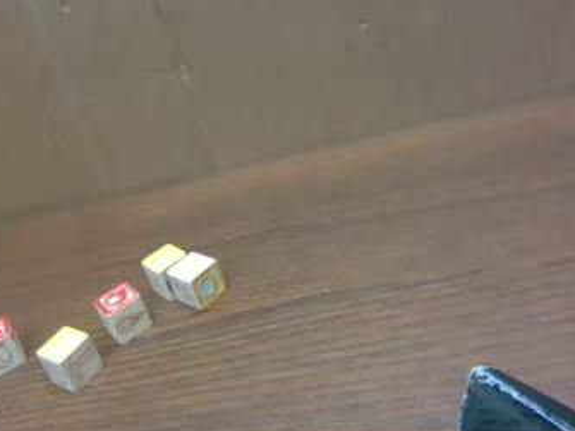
**Question:** Distance from the surface at <148, 54> to the surface at <445, 182>? Give it in centimetres. Digits only.
**Answer:** 33.1

**Question:** How far does the camera sit from the surface at <570, 296>? Give it in centimetres. Digits only.
**Answer:** 36.0

**Question:** Estimate the camera's range to the surface at <491, 385>. Give it in centimetres. Digits only.
**Answer:** 9.4

**Question:** Could you estimate how far the surface at <445, 182> is from the camera? Give it in centimetres. Digits only.
**Answer:** 50.5

**Question:** If I'm looking through this camera, how far away is the surface at <273, 191>? Give it in centimetres. Digits only.
**Answer:** 57.1

**Question:** Range to the surface at <138, 421>? Give it in centimetres. Digits only.
**Answer:** 34.7

**Question:** depth of the surface at <16, 323>
Give it in centimetres. Digits only.
**Answer:** 47.6

